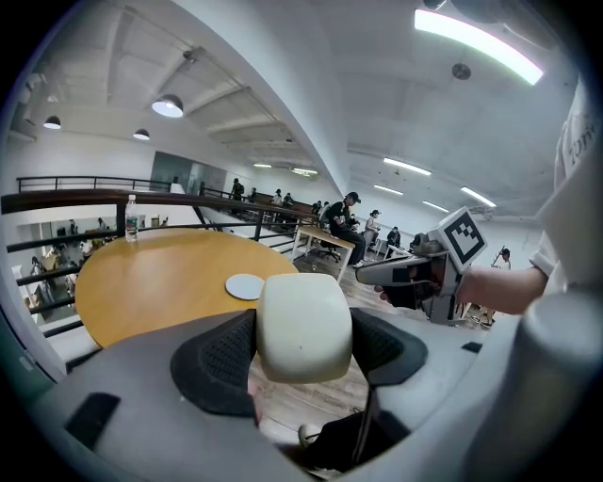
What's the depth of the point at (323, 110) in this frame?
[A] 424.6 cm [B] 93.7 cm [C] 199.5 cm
C
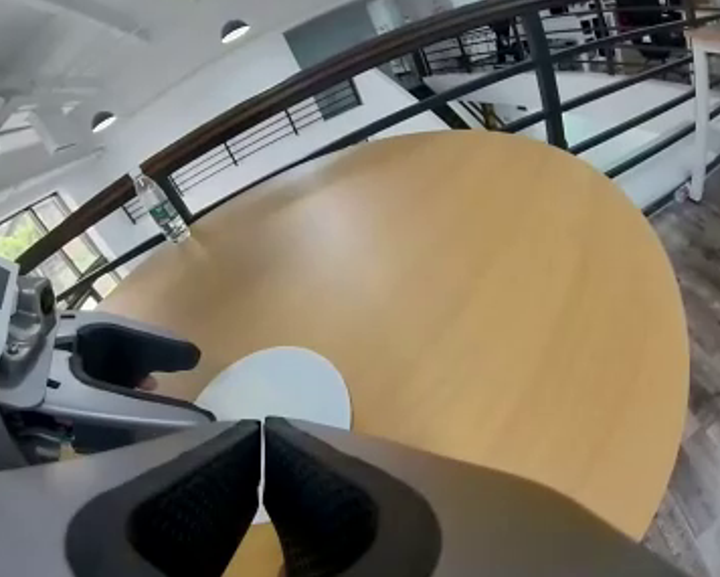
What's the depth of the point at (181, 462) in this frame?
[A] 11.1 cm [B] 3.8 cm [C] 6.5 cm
C
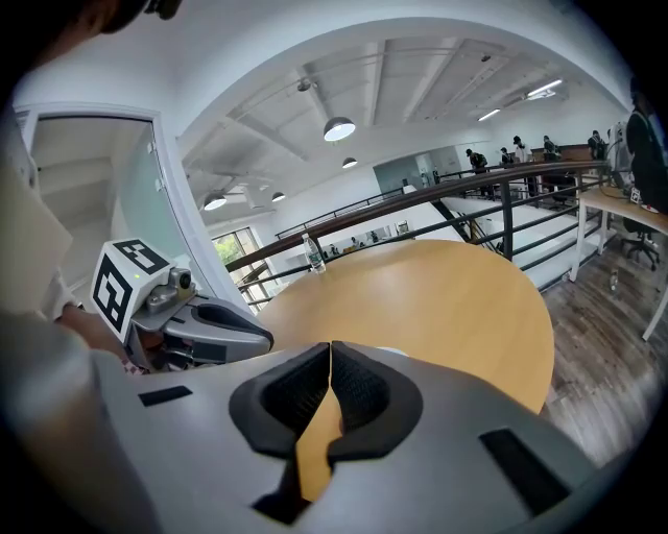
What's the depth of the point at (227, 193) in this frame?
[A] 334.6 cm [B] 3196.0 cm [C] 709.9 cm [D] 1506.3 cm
A
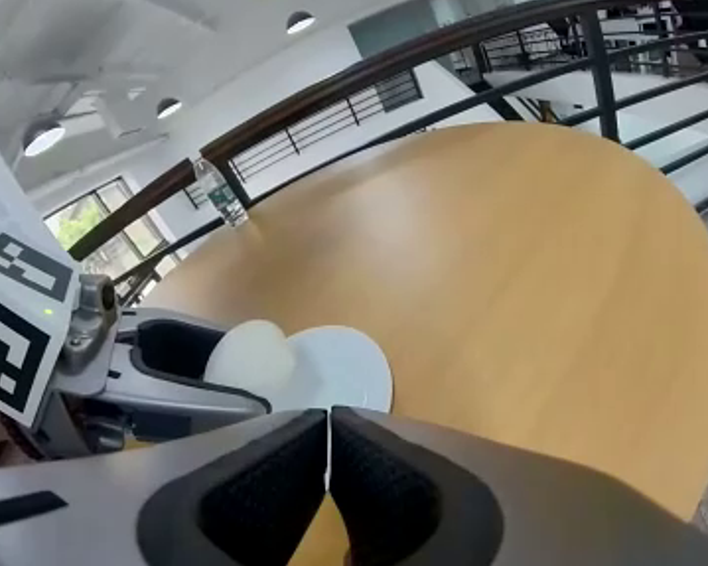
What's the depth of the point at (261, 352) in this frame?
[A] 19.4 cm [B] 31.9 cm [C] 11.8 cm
A
